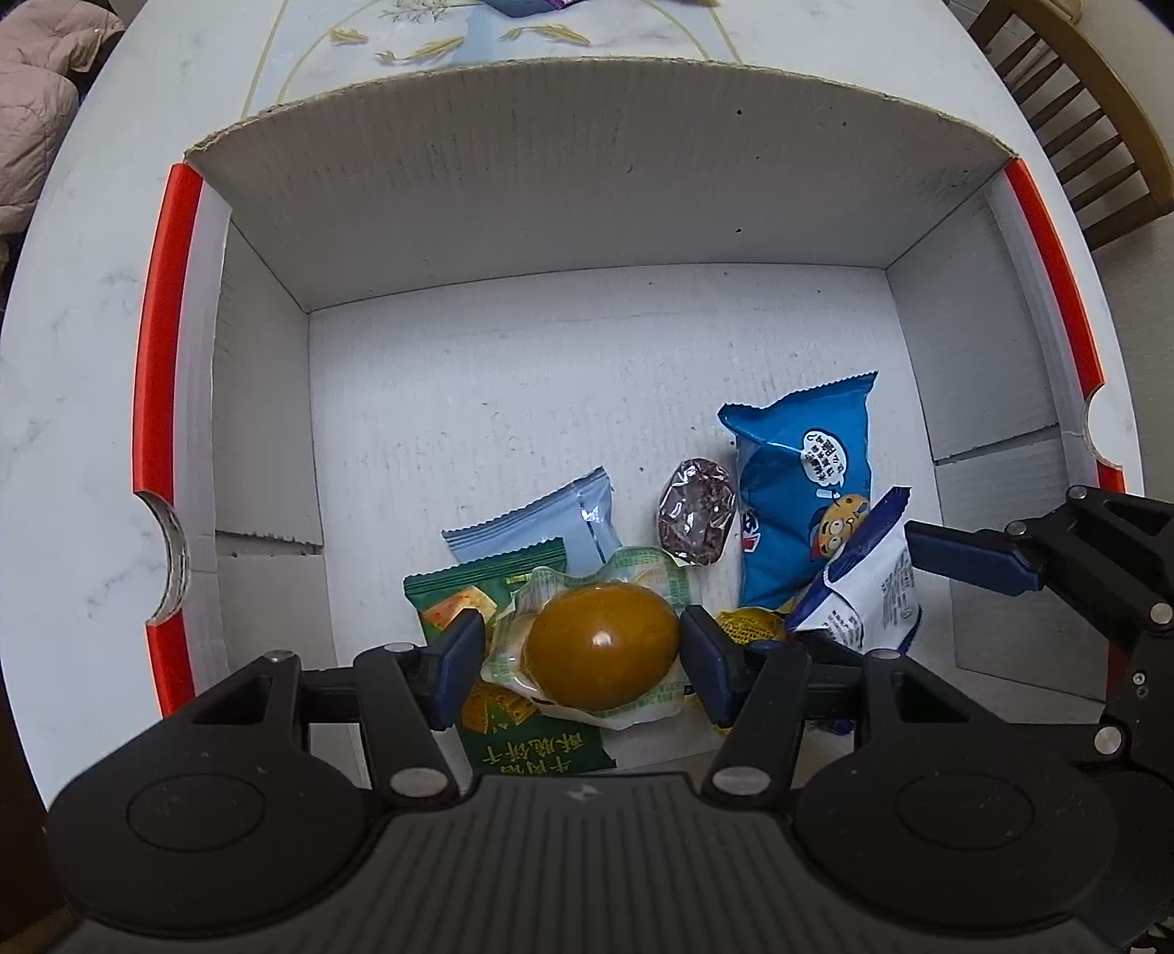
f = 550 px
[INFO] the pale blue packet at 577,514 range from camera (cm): 18.0
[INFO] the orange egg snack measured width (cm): 4.0
